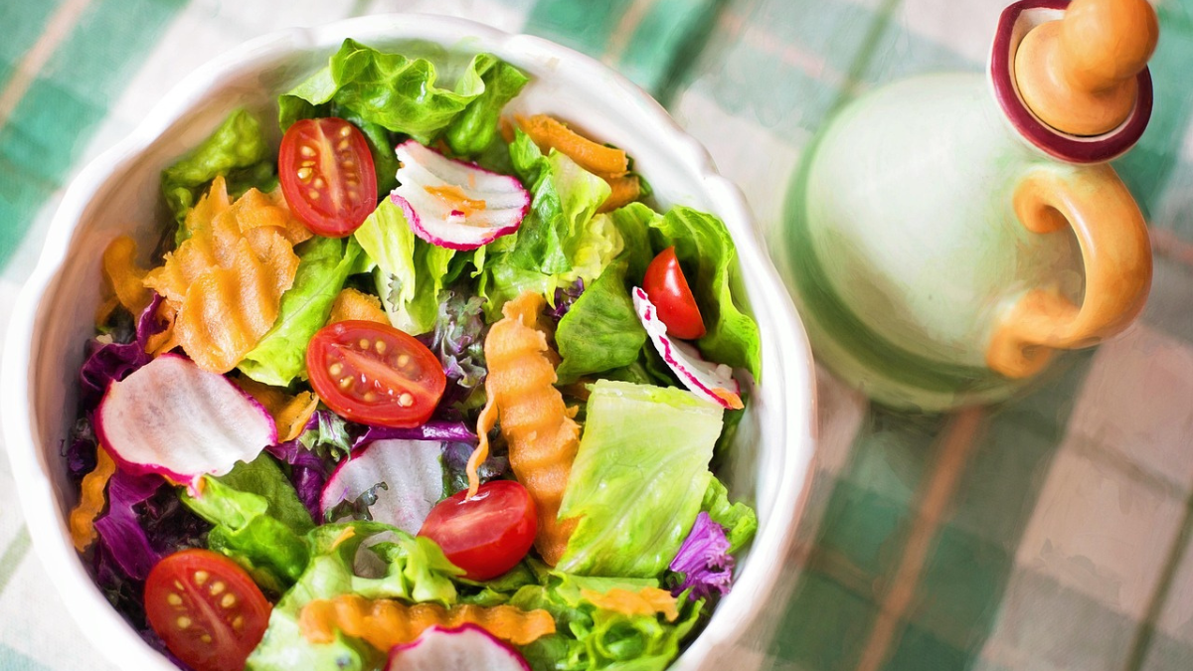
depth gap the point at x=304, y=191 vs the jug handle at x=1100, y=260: 47 mm
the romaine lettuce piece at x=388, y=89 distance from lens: 326 mm
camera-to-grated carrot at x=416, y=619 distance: 297 mm
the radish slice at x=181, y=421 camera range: 322 mm
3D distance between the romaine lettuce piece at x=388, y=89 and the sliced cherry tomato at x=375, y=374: 64 mm
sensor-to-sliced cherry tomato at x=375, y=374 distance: 321 mm
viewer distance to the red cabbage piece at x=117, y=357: 323 mm
